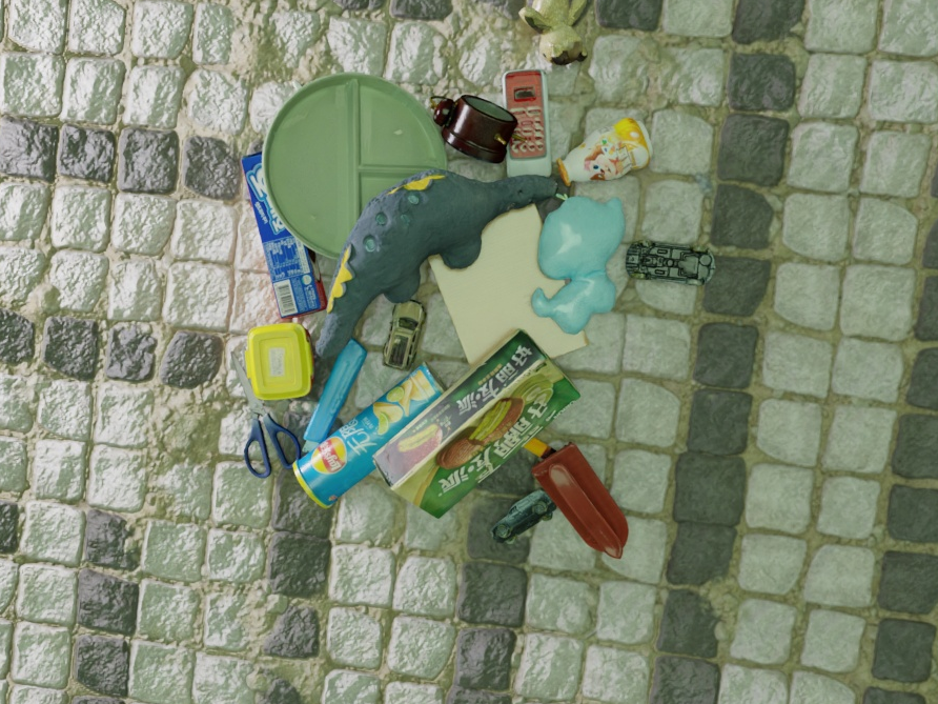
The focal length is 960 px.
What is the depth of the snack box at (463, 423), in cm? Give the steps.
Edges: (396, 494), (554, 363)
Physical span across the view ≈ 24.4 cm
Apparent span = √((554 - 396)² + (494 - 363)²) = 205 px
Distance = focal length × physical span / apparent span = 960 × 24.4 / 205 = 114.3 cm
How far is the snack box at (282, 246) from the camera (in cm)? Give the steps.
Edges: (258, 151), (301, 315)
Physical span across the view ≈ 21.1 cm
Apparent span = √((301 - 258)² + (315 - 151)²) = 170 px
Distance = focal length × physical span / apparent span = 960 × 21.1 / 170 = 119.2 cm
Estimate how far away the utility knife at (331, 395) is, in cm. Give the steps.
Edges: (358, 343), (306, 453)
Physical span across the view ≈ 15.5 cm
Apparent span = √((358 - 306)² + (453 - 343)²) = 122 px
Distance = focal length × physical span / apparent span = 960 × 15.5 / 122 = 122.0 cm
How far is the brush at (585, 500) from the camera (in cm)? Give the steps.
Edges: (545, 451), (622, 554)
Physical span across the view ≈ 15.5 cm
Apparent span = √((622 - 545)² + (554 - 451)²) = 129 px
Distance = focal length × physical span / apparent span = 960 × 15.5 / 129 = 115.3 cm
